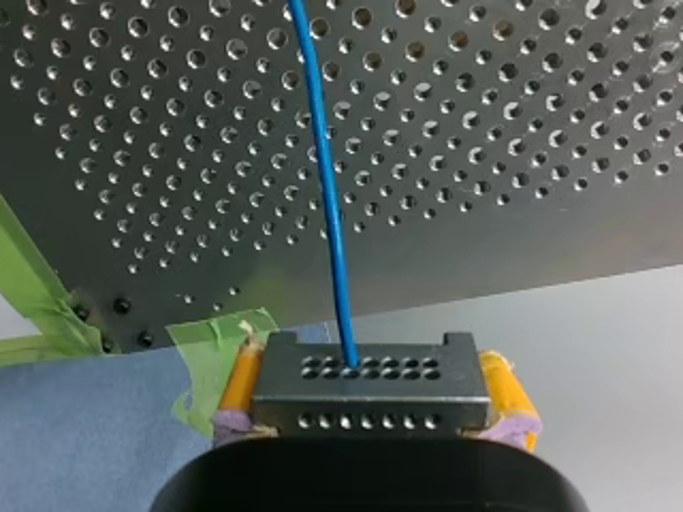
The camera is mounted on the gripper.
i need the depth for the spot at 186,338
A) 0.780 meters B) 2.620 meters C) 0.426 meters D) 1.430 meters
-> C
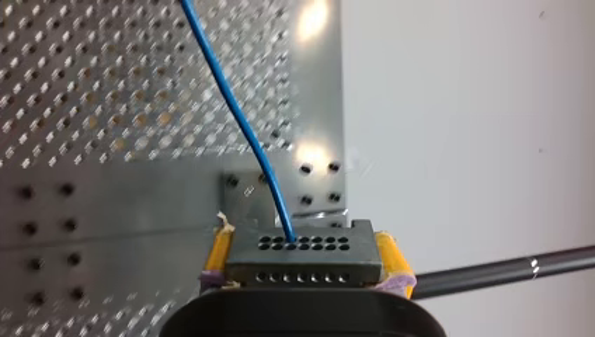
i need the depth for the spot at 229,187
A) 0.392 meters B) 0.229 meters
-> A
